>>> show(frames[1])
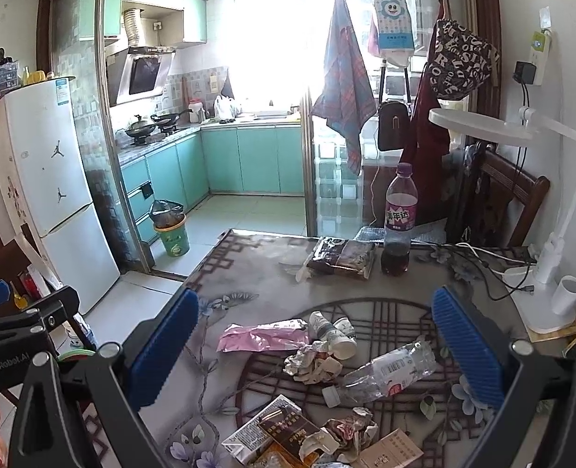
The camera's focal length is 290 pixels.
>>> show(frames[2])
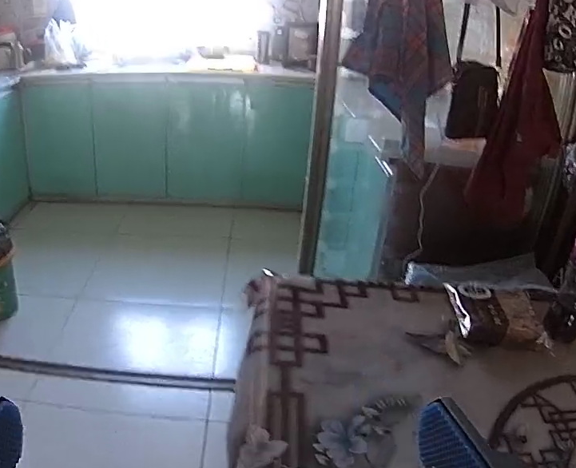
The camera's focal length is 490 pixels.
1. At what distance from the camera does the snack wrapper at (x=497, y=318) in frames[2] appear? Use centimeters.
64.5 cm
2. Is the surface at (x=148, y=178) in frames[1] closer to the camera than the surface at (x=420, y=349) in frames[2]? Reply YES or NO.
NO
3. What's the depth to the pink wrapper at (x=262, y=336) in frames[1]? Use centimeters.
47.7 cm
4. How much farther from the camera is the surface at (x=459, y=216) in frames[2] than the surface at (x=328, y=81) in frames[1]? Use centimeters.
28.0 cm
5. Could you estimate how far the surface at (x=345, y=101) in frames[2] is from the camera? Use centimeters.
114.6 cm
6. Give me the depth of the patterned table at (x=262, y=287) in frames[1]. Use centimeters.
62.8 cm
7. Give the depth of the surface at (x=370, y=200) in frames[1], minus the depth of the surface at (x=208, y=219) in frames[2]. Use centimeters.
-141.5 cm
